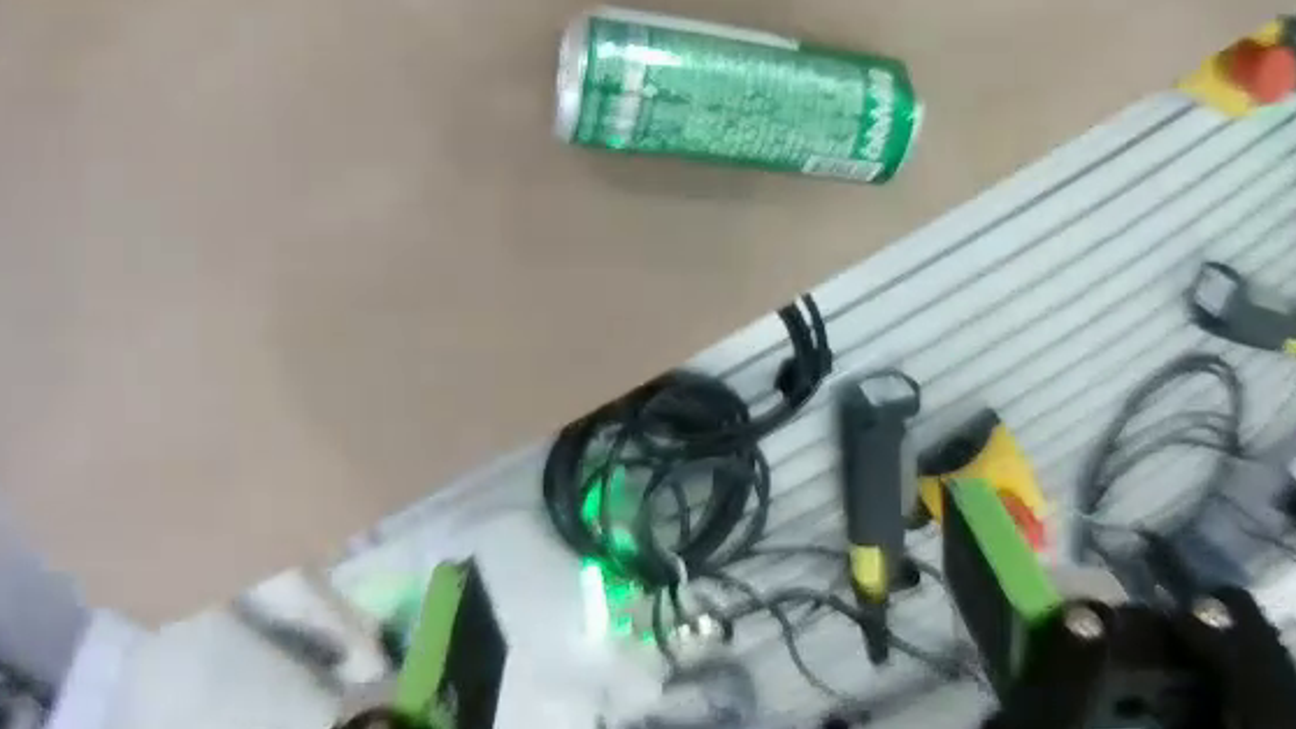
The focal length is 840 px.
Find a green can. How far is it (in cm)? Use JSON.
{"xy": [651, 84], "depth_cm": 27.7}
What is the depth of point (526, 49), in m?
0.308
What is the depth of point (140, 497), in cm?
35.4
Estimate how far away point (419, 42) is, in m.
0.299
